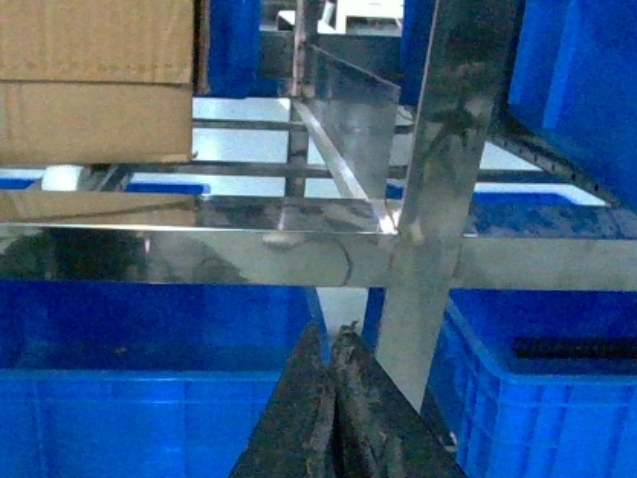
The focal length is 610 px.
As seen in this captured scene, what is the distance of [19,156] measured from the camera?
1.161 feet

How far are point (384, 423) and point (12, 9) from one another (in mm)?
335

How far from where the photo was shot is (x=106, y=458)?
600 mm

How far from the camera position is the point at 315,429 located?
7.8cm

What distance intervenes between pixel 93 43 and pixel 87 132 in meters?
0.054

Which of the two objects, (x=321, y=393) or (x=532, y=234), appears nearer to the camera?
(x=321, y=393)

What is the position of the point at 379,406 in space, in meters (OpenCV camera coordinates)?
(0.008, 0.022, 0.081)

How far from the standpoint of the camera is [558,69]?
45.1cm

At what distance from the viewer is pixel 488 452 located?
64.1 centimetres

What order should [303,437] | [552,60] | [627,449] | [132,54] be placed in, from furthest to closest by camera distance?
[627,449], [552,60], [132,54], [303,437]

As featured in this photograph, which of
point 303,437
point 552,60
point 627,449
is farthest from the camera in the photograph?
point 627,449

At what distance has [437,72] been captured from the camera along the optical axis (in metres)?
0.300

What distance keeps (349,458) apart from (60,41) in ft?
1.076

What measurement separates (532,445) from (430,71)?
46.4cm

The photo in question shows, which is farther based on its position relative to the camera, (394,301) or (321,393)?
(394,301)

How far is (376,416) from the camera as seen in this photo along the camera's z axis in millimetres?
80

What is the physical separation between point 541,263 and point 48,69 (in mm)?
306

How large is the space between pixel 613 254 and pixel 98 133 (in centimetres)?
31.2

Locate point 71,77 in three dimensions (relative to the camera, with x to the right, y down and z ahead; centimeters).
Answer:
(-14.4, -9.5, 34.2)

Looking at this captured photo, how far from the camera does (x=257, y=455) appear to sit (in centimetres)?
7.1

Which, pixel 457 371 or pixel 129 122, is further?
pixel 457 371

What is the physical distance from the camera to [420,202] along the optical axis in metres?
0.330

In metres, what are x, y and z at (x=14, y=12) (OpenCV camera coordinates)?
(-0.169, -0.126, 0.321)
